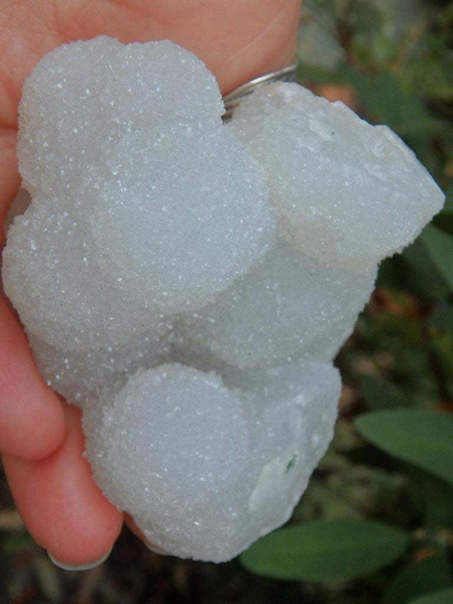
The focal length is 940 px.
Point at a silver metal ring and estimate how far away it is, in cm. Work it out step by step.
Location: (254, 85)
Opposite edges: (225, 105), (296, 65)
Size in the image = sqrt((296 - 225)^2 + (105 - 65)^2) = 81 px
Real size: about 1.8 cm
Depth = focal length * real size / size in the image = 940 * 1.8 / 81 = 20.9 cm
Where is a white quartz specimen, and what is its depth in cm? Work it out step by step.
Location: (212, 453)
Opposite edges: (96, 478), (333, 422)
Size in the image = sqrt((333 - 96)^2 + (478 - 422)^2) = 244 px
Real size: about 4.5 cm
Depth = focal length * real size / size in the image = 940 * 4.5 / 244 = 17.3 cm
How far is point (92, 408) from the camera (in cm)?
17.8
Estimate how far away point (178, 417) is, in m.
0.17
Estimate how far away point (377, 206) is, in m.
0.17
